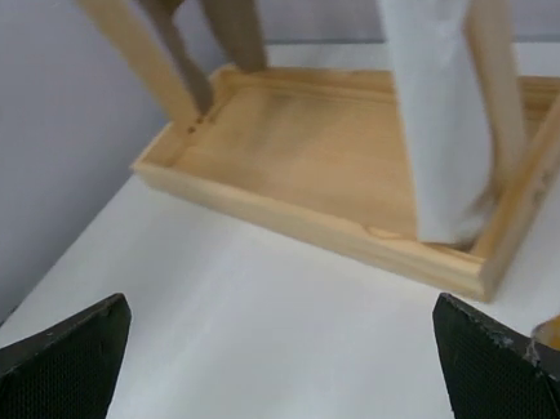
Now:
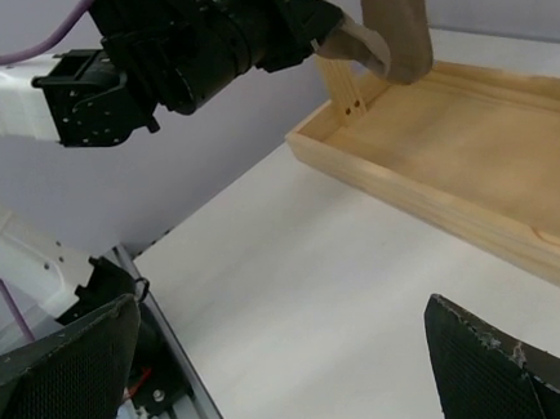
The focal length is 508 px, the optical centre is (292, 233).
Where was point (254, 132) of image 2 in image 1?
[104, 165]
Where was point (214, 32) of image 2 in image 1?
moved
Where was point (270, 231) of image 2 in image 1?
[130, 269]
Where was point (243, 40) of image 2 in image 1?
moved
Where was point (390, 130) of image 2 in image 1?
[234, 144]
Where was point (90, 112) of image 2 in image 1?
moved
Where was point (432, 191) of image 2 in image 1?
[273, 203]
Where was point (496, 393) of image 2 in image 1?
on the gripper
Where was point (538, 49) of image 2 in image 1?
[359, 43]
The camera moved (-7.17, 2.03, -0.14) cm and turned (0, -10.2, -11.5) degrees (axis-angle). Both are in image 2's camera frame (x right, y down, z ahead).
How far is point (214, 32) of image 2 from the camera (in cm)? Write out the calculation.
Same point in image 1: it moved, so can't triangulate
Estimated depth ≈ 38.6 cm
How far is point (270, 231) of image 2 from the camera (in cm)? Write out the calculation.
Same point in image 1: (130, 269)
Lens distortion: small
With the camera's turn undone = (130, 269) rotated by (0, 10.2, 11.5) degrees = (221, 245)
Shift in x = 221 - 270 = -49 px
Pixels from centre = 221 - 292 = -71 px
Depth = (focal length * move right - pixels from centre * move ahead) / shift = (508 * (-7.17) - (-71) * (-0.14)) / (-49) = (-3642.36 - 9.94) / (-49) = -3652.3 / (-49) = 74.5 cm
